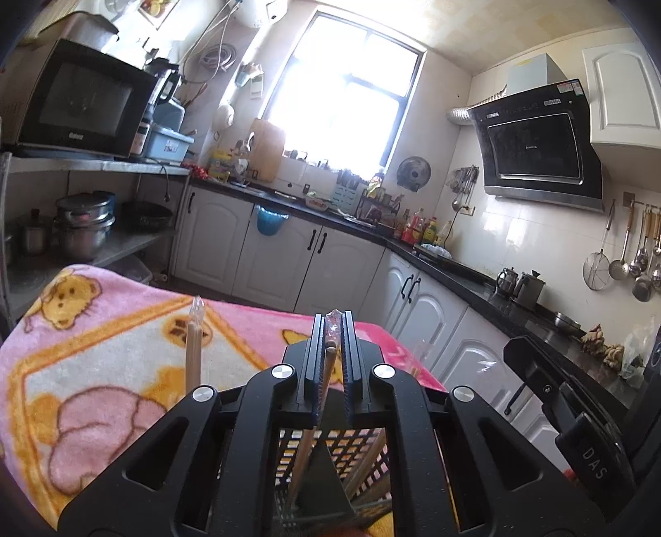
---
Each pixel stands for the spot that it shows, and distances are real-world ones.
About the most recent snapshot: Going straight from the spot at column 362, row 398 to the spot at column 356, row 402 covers 0.1 inches.
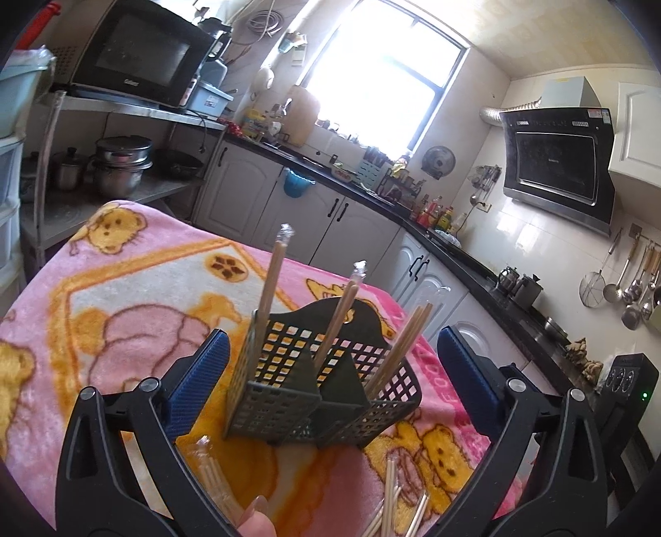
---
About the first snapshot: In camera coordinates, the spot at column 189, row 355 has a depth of 5.2 inches.
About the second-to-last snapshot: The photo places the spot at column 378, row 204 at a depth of 75.7 inches.
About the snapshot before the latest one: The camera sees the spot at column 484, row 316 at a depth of 26.2 inches.
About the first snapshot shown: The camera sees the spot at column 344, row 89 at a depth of 72.2 inches.
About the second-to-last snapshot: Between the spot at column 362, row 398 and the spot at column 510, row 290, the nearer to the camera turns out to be the spot at column 362, row 398.
